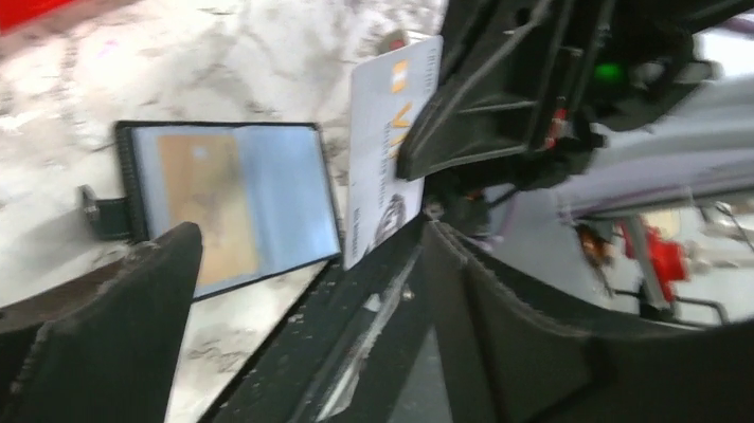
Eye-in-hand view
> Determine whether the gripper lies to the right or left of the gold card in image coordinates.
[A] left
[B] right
B
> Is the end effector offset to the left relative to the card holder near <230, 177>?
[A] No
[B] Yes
A
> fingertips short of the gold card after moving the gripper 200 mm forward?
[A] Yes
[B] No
B
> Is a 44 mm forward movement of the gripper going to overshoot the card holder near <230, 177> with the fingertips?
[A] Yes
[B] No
B
